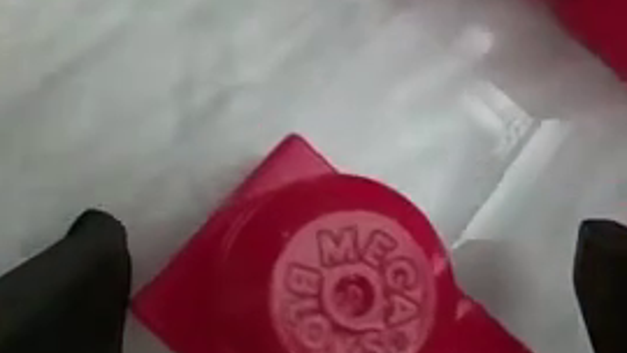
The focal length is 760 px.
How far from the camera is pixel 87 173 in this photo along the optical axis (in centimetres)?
10.9

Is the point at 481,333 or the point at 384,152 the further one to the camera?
the point at 384,152

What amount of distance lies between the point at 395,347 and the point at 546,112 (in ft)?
0.212

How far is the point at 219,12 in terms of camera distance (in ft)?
0.389

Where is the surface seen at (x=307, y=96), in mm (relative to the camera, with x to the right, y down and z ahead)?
(-1, -13, 121)

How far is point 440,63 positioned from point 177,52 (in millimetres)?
44

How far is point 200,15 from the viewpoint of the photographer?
0.118 m

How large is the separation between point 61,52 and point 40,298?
4.6cm

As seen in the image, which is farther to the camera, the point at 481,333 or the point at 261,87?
the point at 261,87

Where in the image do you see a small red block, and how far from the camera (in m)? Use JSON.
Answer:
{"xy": [351, 300], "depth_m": 0.084}

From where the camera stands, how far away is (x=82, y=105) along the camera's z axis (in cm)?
11.1

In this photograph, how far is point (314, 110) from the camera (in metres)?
0.121

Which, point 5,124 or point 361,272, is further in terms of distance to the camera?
point 5,124

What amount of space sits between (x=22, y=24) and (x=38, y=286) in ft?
0.155

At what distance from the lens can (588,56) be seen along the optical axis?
5.36 inches

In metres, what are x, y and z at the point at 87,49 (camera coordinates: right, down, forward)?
(-0.034, -0.019, 0.112)

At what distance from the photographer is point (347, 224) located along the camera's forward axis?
85mm

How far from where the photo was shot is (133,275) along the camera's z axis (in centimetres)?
10.9
